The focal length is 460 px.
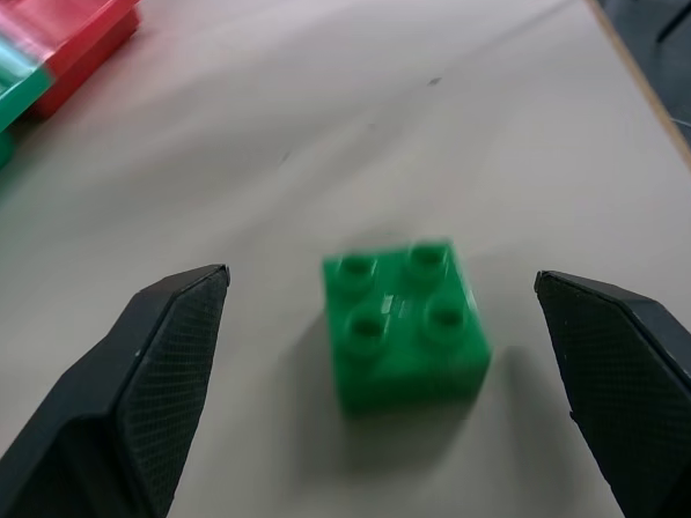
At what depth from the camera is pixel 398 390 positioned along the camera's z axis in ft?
0.333

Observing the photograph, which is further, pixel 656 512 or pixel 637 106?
pixel 637 106

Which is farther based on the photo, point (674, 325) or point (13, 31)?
point (13, 31)

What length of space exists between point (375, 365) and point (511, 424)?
0.034m

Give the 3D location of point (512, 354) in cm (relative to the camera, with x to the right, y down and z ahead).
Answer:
(4.1, 2.4, 11.2)

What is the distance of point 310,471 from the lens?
102 mm

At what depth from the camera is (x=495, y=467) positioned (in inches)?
3.78

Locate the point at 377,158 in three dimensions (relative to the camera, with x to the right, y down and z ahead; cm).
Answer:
(1.2, -3.8, 17.0)

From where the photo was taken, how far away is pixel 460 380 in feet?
0.332

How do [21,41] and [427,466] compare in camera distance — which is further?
[21,41]

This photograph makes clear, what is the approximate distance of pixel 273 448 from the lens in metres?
0.106

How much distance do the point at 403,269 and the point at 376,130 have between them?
0.091 meters

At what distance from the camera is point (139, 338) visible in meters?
0.065

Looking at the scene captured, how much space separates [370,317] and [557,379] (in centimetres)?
4.7

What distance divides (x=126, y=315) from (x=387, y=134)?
13.4 centimetres

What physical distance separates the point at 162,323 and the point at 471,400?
2.86 inches

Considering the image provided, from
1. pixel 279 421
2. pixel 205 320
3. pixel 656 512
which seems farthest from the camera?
pixel 279 421

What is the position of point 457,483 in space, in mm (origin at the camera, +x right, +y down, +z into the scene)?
(24, 47, 96)

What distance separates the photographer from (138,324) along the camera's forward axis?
6.8cm

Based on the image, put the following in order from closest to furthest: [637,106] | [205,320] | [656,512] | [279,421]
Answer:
[656,512], [205,320], [279,421], [637,106]

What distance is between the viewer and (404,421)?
0.107 meters

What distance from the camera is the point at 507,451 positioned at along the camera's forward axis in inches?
3.85
